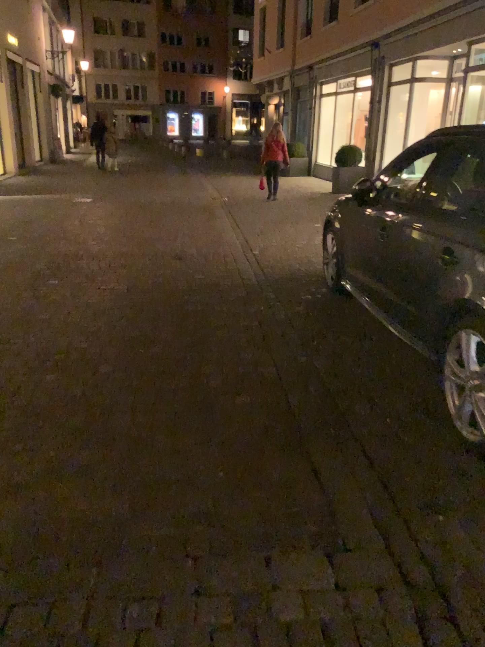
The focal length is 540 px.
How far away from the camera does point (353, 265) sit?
4.10 metres

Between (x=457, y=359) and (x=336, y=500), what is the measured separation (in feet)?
3.10

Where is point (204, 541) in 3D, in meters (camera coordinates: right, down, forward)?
(-0.13, 0.78, 1.87)

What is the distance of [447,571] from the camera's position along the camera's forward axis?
177 centimetres

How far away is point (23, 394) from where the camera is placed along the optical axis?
9.49 feet

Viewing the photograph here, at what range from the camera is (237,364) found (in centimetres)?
336

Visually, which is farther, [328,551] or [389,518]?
[389,518]

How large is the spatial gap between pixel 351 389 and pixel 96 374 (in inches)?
57.9

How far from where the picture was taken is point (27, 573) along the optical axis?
171 centimetres

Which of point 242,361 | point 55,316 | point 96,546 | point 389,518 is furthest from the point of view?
point 55,316

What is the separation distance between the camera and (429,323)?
2771 mm

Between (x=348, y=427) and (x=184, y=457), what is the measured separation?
0.83 metres

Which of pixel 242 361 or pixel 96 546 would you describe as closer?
pixel 96 546

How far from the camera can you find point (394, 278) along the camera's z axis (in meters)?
3.24

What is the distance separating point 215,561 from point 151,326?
7.78 feet

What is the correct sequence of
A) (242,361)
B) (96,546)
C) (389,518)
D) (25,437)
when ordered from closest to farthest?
(96,546) → (389,518) → (25,437) → (242,361)

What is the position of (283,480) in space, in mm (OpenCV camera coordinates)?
(171, 676, 2227)

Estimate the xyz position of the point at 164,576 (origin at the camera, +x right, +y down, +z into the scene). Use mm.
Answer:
(-244, 818, 1700)

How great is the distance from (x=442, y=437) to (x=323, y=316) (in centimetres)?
182

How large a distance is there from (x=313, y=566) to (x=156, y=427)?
1.08 meters

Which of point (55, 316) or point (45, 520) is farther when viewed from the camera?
point (55, 316)

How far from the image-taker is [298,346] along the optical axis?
3.66 meters

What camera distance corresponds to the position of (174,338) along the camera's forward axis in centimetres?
373
